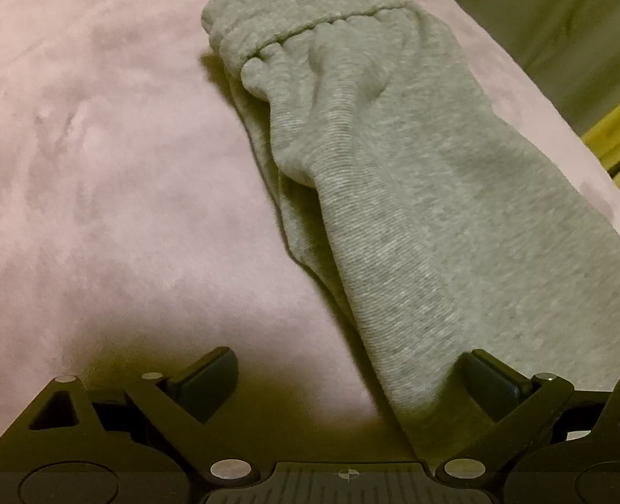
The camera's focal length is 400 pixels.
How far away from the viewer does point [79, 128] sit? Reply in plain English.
0.143 meters or so.
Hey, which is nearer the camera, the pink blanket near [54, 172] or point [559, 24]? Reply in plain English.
That would be the pink blanket near [54, 172].
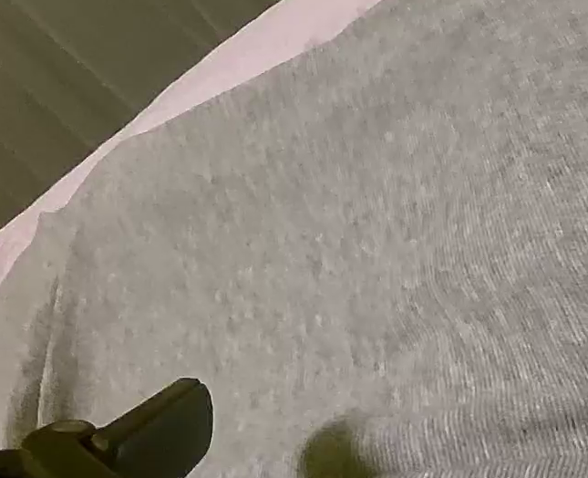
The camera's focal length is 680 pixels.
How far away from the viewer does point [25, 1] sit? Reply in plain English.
1.261 meters or so.
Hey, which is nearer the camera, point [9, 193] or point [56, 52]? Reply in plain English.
That would be point [56, 52].
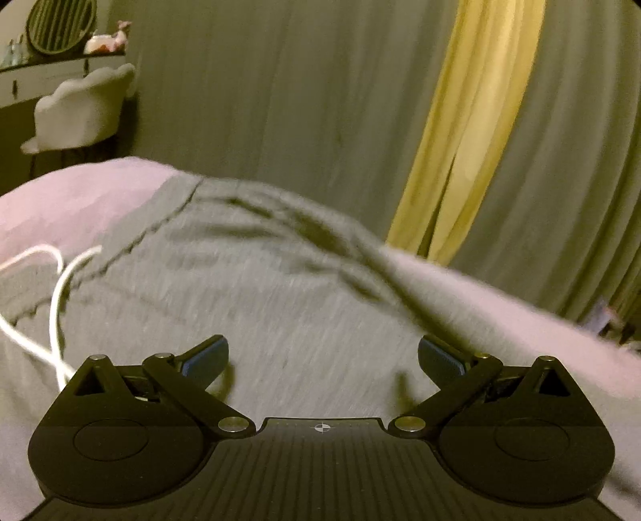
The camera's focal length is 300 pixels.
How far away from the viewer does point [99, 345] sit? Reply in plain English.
0.152 meters or so.
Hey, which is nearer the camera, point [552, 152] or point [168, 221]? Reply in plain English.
That would be point [168, 221].
